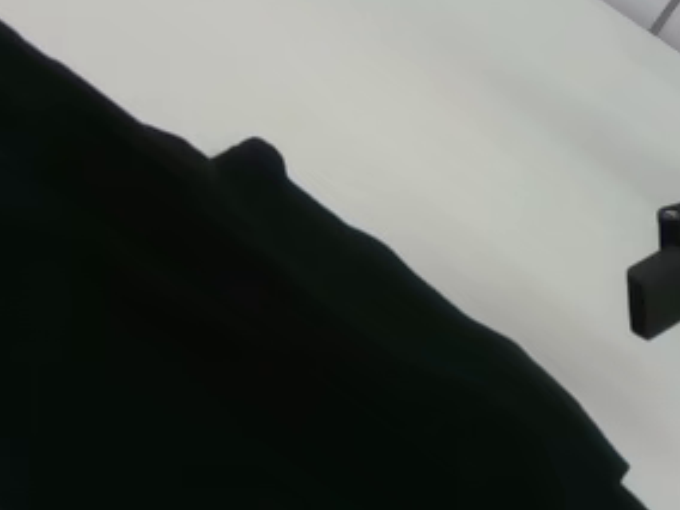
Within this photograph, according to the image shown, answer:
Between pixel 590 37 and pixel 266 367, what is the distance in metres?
0.433

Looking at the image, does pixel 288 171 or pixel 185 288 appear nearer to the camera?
pixel 185 288

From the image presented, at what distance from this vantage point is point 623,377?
533 mm

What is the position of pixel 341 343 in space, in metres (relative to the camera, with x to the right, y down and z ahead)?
(0.000, 0.027, 0.445)

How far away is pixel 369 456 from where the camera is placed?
414mm

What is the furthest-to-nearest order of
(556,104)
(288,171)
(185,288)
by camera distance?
(556,104) > (288,171) > (185,288)

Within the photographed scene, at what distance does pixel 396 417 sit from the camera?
16.79 inches

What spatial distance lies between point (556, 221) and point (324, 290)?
17.3 centimetres

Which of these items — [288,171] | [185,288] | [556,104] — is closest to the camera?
[185,288]

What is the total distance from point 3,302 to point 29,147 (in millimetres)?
73

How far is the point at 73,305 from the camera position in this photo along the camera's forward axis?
16.14 inches

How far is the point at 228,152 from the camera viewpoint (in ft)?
1.638

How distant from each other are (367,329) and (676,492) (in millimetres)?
120

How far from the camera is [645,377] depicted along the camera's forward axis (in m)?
0.541

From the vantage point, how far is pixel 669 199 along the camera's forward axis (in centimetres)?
67.7

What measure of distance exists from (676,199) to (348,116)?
0.579ft

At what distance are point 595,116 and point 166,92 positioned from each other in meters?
0.259

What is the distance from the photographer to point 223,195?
0.465m

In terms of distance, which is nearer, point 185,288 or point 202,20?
point 185,288

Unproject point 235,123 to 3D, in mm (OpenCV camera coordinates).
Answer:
(-39, -49, 542)

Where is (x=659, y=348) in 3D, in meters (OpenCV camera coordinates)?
(0.120, 0.035, 0.562)

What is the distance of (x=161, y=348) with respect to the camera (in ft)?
1.357
